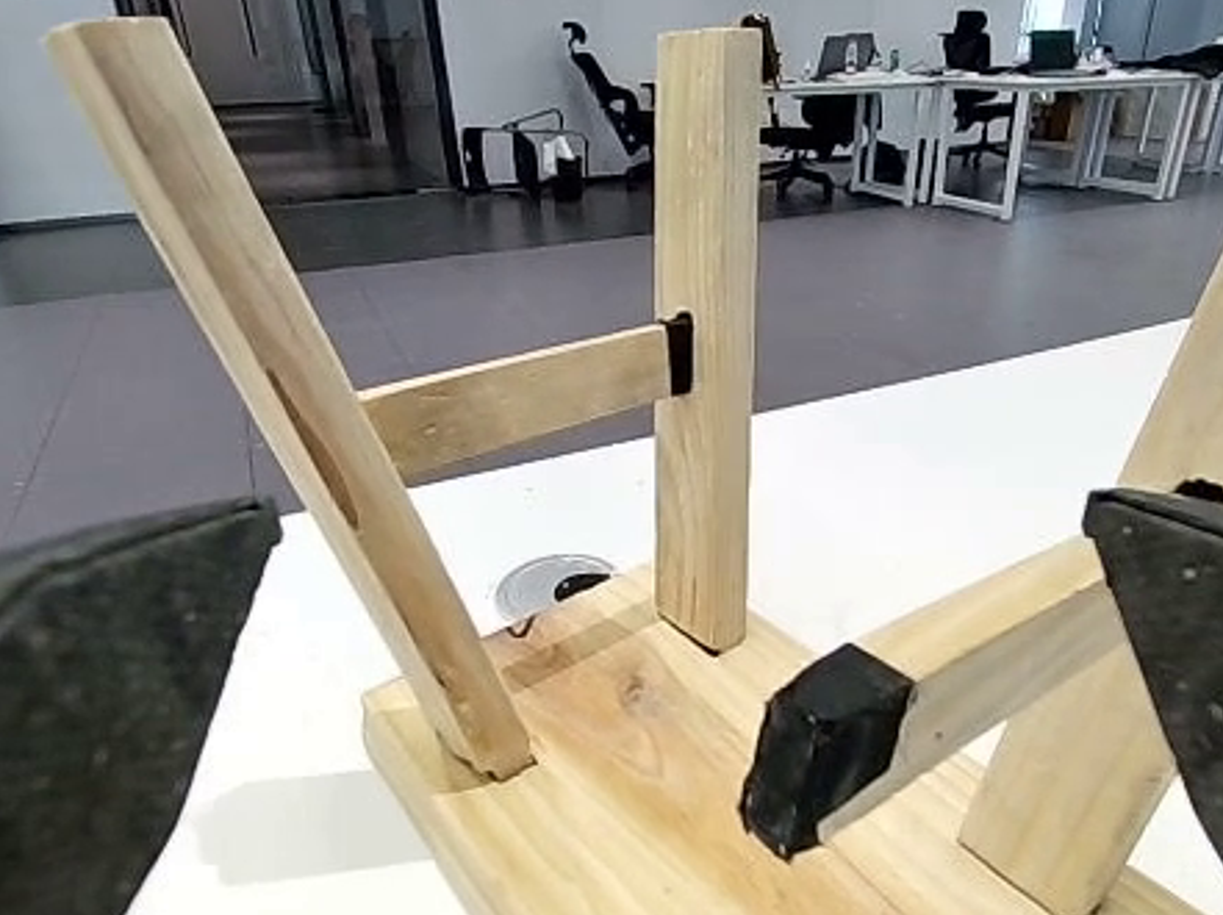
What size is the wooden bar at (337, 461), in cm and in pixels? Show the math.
Physical size: about 20.9 cm
Edges: (101, 22), (506, 774)
Size in pixels = sqrt((506 - 101)^2 + (774 - 22)^2) = 854 px
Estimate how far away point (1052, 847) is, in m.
0.218
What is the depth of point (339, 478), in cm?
21.3
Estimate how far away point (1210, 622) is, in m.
0.075
